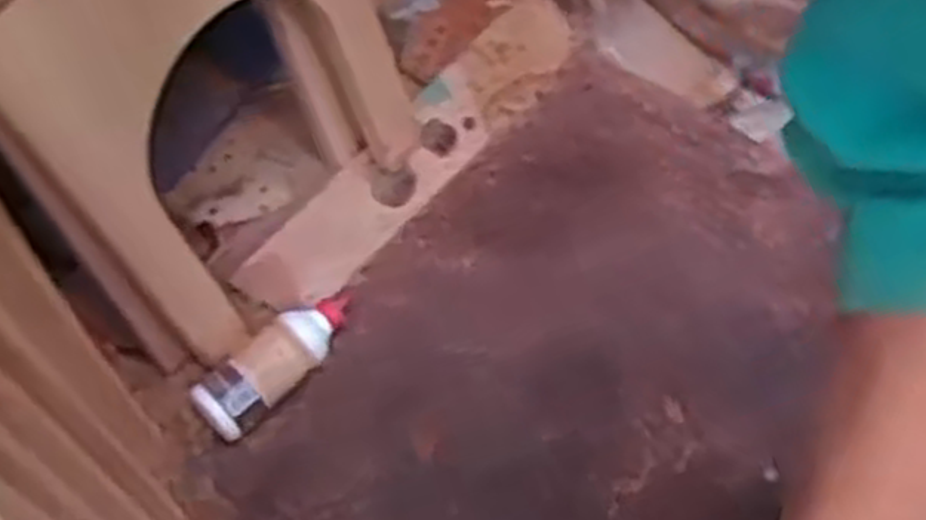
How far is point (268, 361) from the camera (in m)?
1.246
